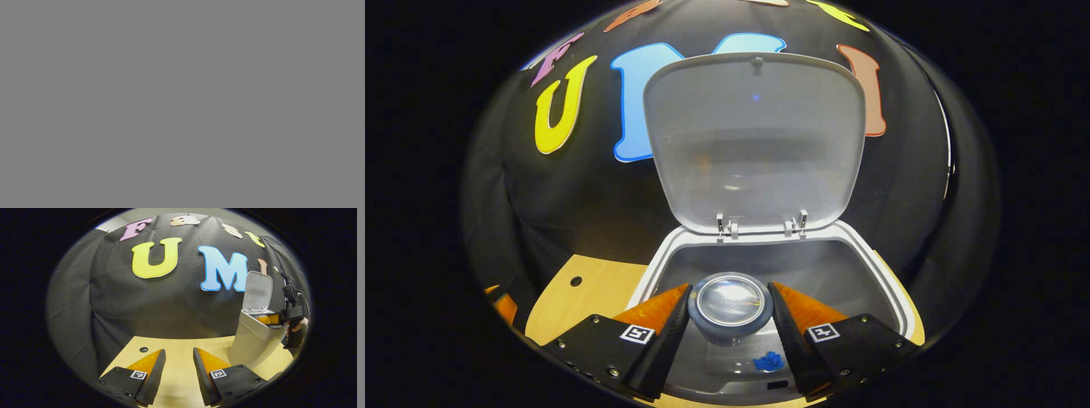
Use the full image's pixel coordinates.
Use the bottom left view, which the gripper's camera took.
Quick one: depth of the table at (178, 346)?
Looks like 53.3 cm.
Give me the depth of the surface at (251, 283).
Estimated at 28.1 cm.
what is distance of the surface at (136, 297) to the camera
Roughly 51.5 cm.
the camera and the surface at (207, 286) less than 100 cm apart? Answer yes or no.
yes
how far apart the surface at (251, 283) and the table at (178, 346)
About 57.1 cm apart.
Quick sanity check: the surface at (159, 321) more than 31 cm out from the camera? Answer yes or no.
yes
